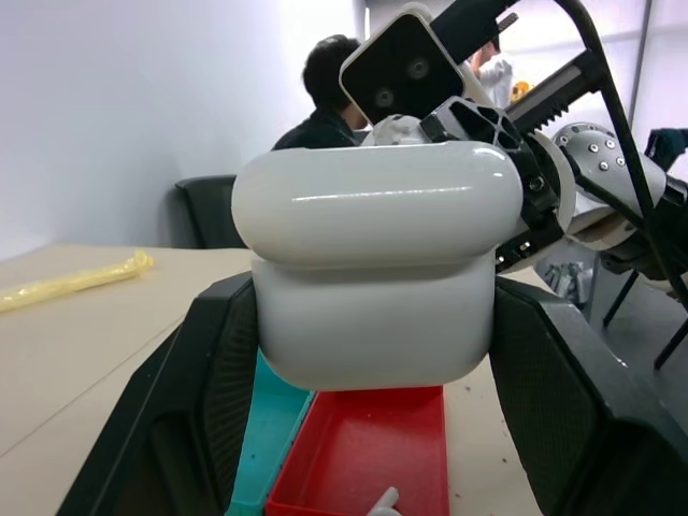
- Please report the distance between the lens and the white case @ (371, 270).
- That's 8.3 cm.
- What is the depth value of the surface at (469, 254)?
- It's about 7.9 cm away.
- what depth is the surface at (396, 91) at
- 18.7 cm, roughly.
